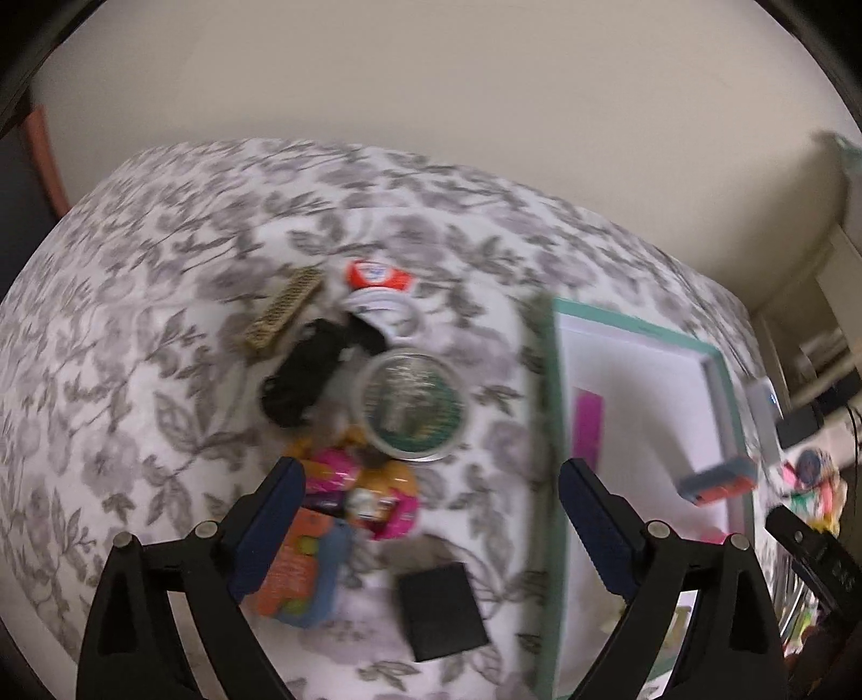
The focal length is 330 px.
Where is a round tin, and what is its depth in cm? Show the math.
Position in the image: (411, 412)
Edges: (361, 371), (458, 438)
Apparent size = √((458 - 361)² + (438 - 371)²) = 118 px
Physical size ≈ 6.6 cm
Distance from the camera = focal length × physical size / apparent size = 330 × 6.6 / 118 = 18.5 cm
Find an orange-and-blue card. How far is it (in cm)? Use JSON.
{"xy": [298, 571], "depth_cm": 13.8}
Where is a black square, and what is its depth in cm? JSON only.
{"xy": [439, 611], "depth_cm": 13.3}
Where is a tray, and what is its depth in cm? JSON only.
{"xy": [646, 395], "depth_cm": 24.4}
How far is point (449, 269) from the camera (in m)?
0.276
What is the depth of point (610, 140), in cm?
30.2
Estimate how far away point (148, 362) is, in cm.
19.4
